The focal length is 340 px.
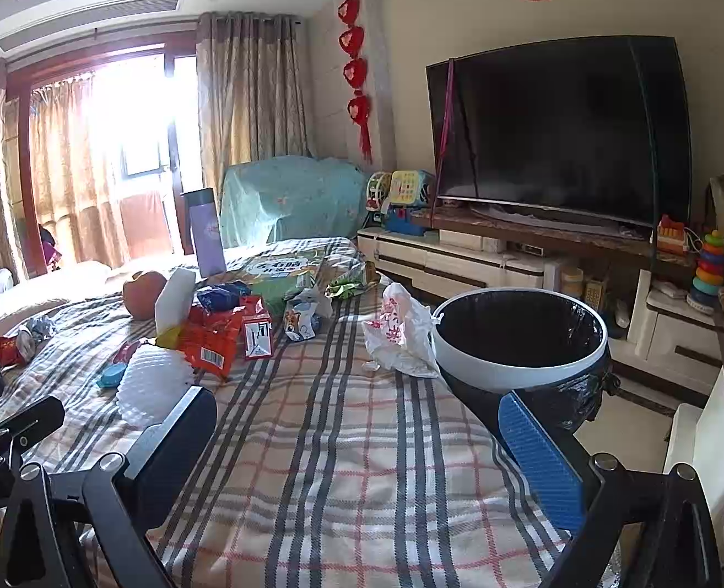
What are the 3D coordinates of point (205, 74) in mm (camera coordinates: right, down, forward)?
(-1207, -1709, 2017)

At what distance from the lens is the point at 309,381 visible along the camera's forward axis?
0.312m

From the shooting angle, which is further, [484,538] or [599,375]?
[599,375]

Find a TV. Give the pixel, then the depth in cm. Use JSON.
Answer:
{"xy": [563, 129], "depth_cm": 100.3}

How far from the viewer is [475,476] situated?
0.193m

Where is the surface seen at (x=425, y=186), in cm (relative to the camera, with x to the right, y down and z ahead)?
(33.7, -56.6, 170.6)

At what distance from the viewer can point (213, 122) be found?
2.187m

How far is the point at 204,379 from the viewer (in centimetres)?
31.8

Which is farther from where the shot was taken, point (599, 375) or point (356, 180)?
point (356, 180)

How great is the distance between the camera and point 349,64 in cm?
189.0

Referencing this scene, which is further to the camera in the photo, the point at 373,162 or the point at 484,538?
the point at 373,162

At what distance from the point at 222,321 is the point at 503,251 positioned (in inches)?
48.43

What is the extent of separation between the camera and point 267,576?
0.439 ft

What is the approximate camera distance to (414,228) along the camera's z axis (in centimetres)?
170.0

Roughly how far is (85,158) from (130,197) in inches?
30.22

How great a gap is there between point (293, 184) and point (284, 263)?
1.584 m

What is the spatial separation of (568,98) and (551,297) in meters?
1.047

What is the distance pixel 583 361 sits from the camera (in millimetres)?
247

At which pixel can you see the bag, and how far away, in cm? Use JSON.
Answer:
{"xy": [401, 332], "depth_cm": 29.6}
